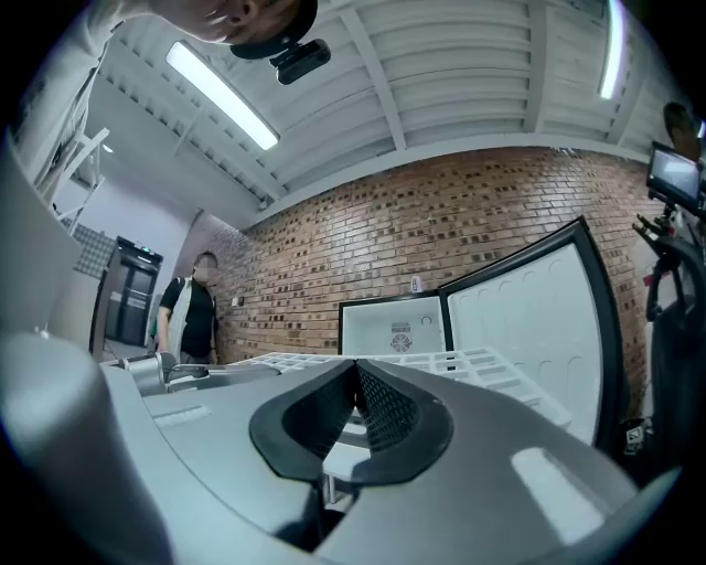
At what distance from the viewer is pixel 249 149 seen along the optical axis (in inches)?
53.84

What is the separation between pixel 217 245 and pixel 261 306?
2.045 m

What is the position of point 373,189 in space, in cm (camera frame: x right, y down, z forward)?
(14.4, -75.3, 127.0)

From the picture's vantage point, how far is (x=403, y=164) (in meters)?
1.233

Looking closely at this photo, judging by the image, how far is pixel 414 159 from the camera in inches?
47.63

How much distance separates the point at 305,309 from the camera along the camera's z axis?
45.98 inches

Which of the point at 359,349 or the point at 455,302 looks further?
the point at 359,349

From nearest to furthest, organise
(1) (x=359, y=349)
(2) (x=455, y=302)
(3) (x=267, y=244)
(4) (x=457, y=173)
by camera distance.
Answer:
1. (2) (x=455, y=302)
2. (1) (x=359, y=349)
3. (4) (x=457, y=173)
4. (3) (x=267, y=244)

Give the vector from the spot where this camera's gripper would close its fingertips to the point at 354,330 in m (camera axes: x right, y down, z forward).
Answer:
(0.001, 0.165, 0.595)

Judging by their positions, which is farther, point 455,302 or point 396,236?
point 396,236

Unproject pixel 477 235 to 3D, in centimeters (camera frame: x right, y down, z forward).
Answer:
(71.6, -26.4, 83.9)

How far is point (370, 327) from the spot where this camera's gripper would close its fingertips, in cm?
71.4

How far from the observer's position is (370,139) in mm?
1394

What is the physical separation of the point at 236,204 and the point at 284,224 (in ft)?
2.886

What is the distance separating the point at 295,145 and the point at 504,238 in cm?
202.5

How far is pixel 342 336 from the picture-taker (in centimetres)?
63.0

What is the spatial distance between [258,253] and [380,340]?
160.7 centimetres

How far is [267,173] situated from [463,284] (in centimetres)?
227.7

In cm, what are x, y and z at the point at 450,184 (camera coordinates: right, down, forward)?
(67.8, -68.4, 100.2)

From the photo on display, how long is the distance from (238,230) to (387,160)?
7.226ft

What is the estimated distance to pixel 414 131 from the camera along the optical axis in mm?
1272

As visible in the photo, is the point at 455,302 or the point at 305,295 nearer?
the point at 455,302

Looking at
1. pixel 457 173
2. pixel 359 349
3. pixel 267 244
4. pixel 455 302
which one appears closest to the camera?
pixel 455 302

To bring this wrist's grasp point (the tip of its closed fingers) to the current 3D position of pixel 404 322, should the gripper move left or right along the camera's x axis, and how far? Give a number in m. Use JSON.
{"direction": "right", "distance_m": 0.229}

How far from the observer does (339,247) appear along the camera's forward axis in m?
1.215

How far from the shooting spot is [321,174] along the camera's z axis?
1780mm

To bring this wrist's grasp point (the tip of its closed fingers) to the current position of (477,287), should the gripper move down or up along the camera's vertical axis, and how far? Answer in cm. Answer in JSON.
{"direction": "up", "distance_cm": 3.5}
